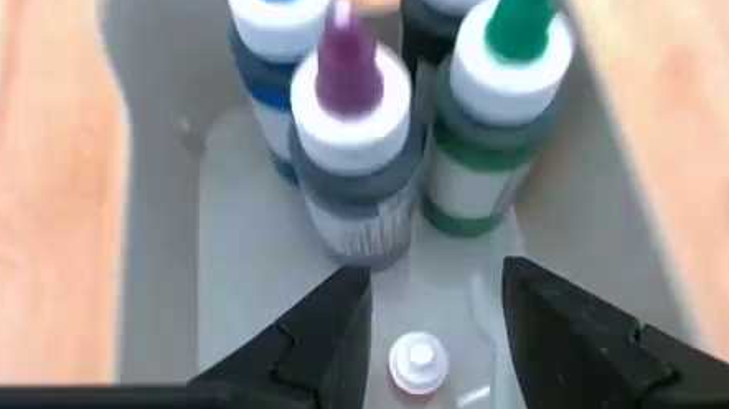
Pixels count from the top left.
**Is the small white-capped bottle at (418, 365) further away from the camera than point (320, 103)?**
Yep

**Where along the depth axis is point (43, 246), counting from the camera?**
0.212 m

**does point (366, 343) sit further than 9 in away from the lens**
Nope

